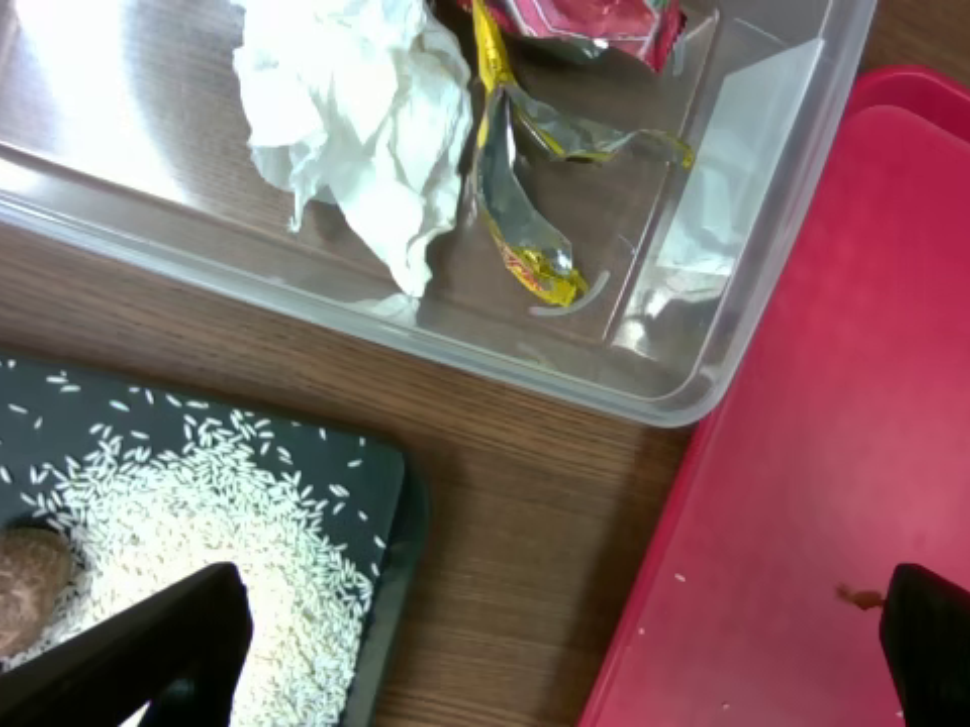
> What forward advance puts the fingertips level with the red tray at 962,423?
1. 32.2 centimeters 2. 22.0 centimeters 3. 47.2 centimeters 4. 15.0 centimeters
2
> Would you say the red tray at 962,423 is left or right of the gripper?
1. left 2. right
2
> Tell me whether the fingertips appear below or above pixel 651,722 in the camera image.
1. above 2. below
1
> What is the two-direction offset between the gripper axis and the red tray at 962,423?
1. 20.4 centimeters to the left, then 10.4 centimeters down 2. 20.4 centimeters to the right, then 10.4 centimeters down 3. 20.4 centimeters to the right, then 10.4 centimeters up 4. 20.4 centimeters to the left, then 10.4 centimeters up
2
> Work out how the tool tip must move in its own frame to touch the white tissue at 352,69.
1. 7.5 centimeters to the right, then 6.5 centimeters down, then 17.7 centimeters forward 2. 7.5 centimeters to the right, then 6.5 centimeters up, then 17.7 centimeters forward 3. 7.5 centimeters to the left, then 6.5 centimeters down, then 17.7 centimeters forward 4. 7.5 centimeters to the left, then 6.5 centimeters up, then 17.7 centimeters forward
4
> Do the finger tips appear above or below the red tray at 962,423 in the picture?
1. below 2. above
1
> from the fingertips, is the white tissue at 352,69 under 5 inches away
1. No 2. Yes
1
